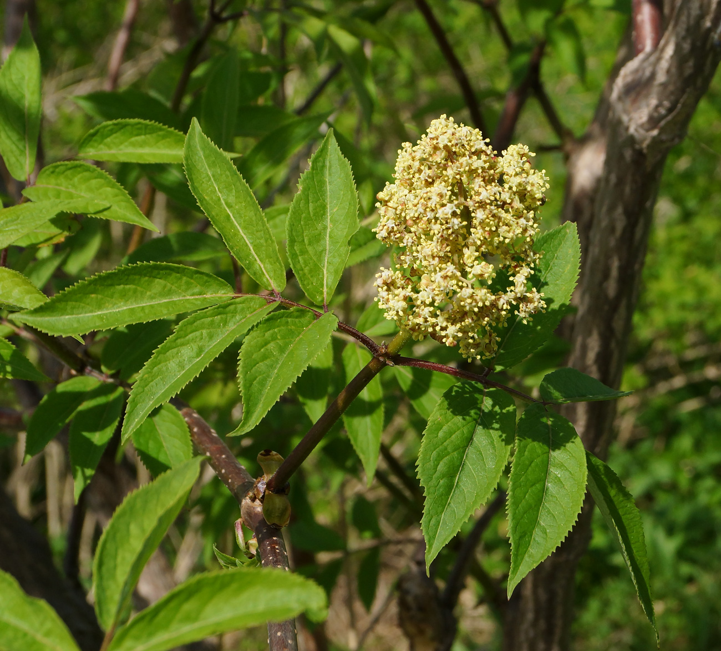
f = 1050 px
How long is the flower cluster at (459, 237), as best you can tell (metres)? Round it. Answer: 0.07 m
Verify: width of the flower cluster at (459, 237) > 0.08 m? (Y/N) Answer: N
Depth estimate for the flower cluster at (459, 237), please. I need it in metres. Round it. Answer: 0.30 m
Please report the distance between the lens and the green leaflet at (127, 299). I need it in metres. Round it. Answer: 0.30 m
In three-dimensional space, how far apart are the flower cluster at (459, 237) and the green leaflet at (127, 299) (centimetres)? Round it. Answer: 10 cm
